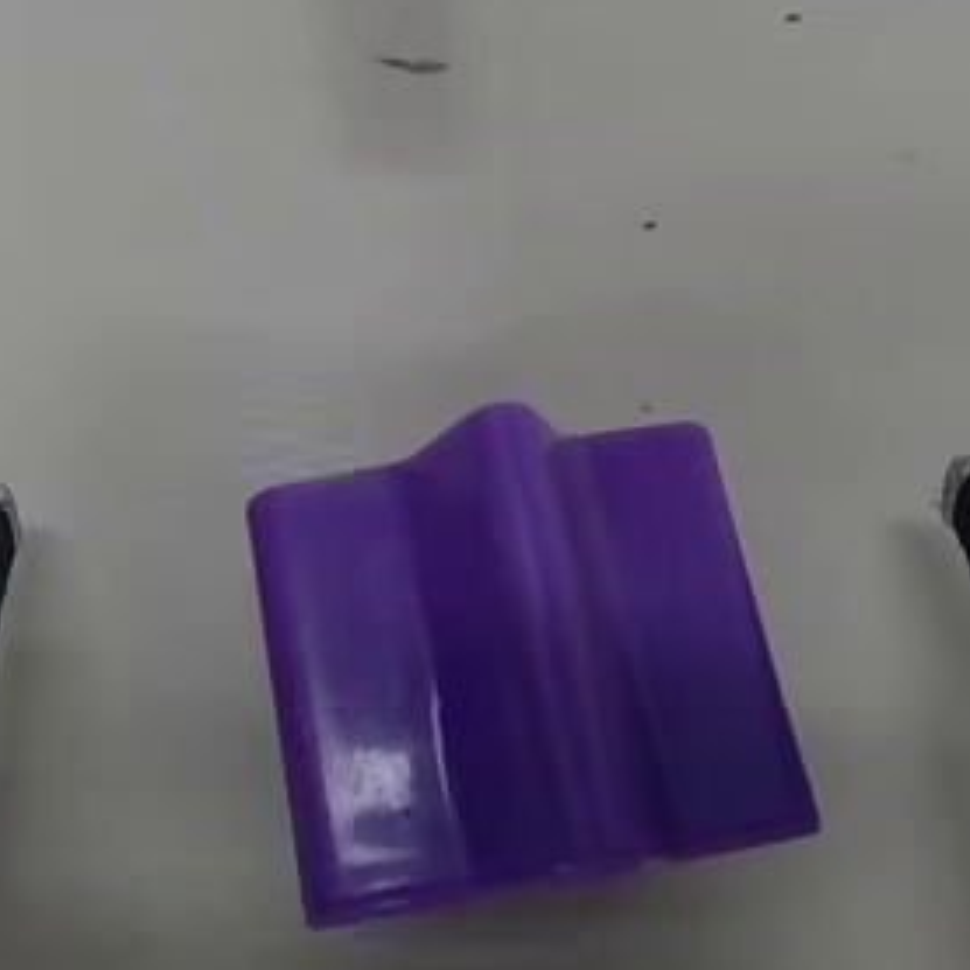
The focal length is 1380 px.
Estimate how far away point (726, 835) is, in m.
0.08
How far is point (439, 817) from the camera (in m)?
0.09
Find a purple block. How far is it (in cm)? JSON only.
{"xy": [520, 670], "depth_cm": 8.5}
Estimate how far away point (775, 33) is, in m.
0.13
